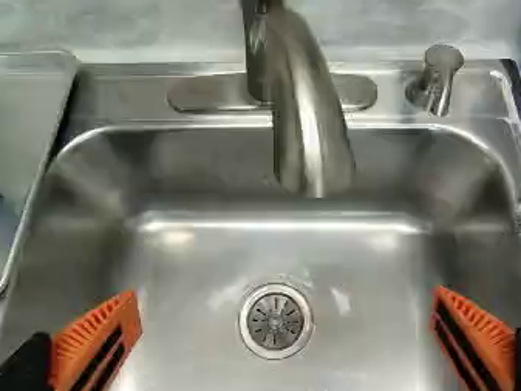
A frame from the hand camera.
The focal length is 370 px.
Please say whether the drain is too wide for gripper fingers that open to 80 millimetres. Yes.
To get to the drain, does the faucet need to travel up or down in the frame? down
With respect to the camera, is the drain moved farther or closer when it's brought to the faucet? closer
